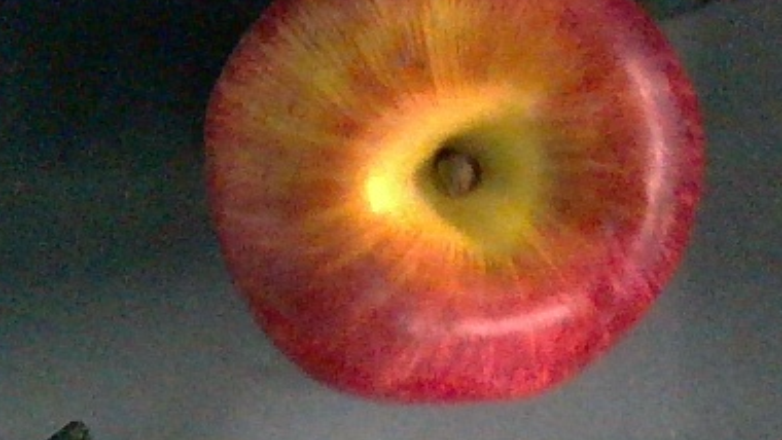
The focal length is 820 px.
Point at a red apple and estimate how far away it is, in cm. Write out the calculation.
Position in the image: (453, 130)
Endpoints: (206, 166), (700, 166)
Size in the image = 700 - 206 = 494 px
Real size ≈ 7.0 cm
Depth = focal length × real size / size in the image = 820 × 7.0 / 494 = 11.6 cm
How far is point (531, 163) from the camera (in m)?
0.11
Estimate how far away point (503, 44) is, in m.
0.11
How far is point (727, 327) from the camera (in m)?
0.19
